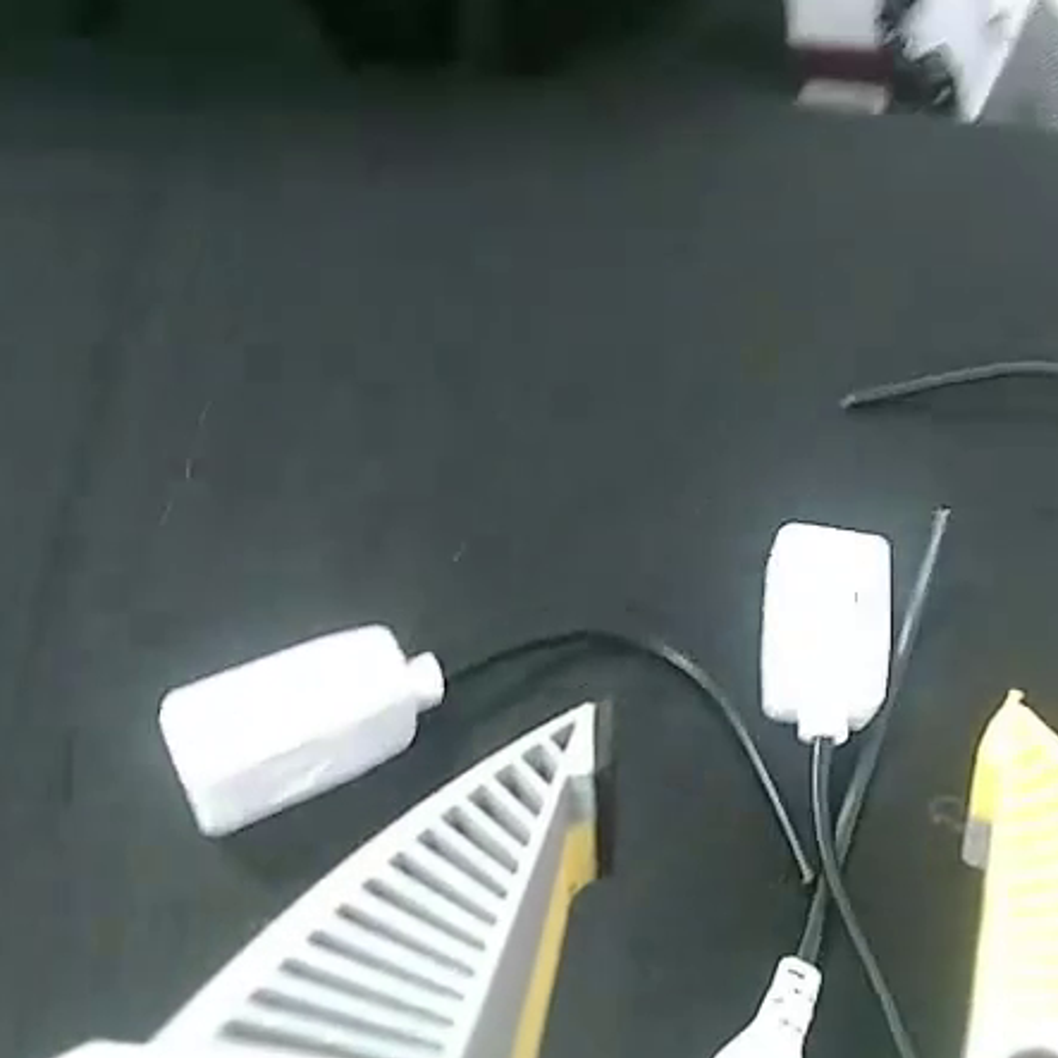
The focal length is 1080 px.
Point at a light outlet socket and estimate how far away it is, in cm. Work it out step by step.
Position in the image: (827, 629)
Edges: (763, 631), (892, 637)
Size in the image = sqrt((892 - 763)^2 + (637 - 631)^2) = 129 px
Physical size ≈ 3.3 cm
Distance = focal length * physical size / size in the image = 1080 * 3.3 / 129 = 27.6 cm
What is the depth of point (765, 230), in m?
0.394
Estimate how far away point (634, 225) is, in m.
0.385
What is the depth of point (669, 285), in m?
0.369
